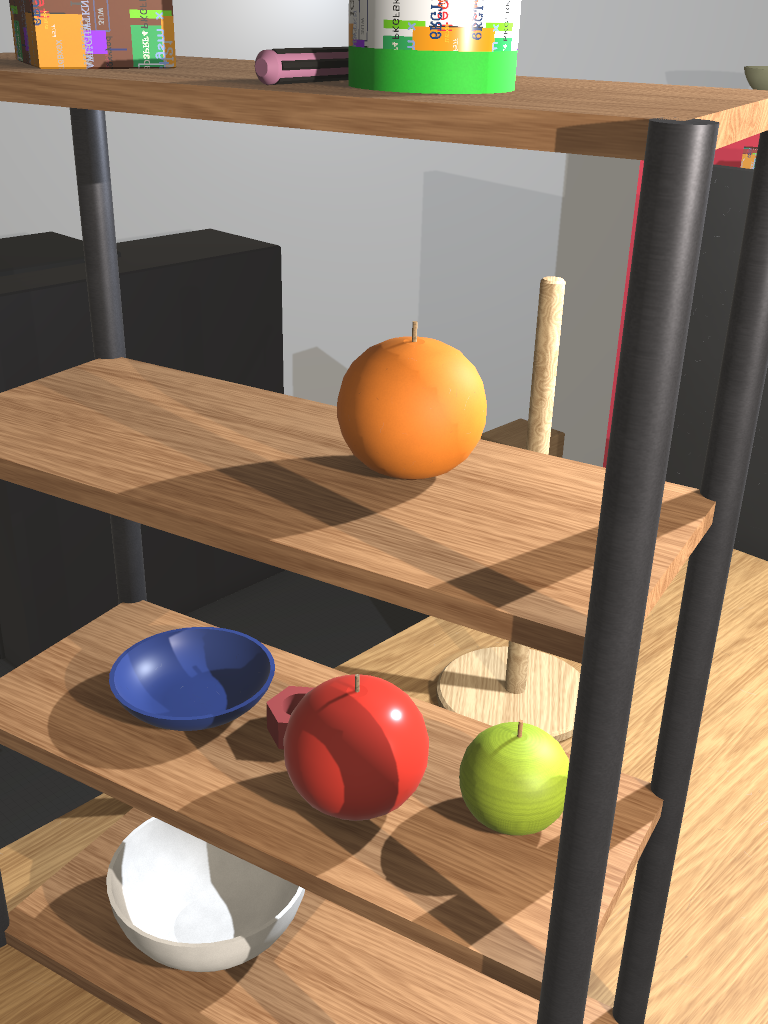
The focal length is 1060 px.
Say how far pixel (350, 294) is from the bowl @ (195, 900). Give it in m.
2.33m.
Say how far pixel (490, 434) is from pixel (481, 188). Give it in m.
0.67m.
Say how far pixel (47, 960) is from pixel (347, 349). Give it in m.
2.39m.
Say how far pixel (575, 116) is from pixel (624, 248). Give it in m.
2.83m.
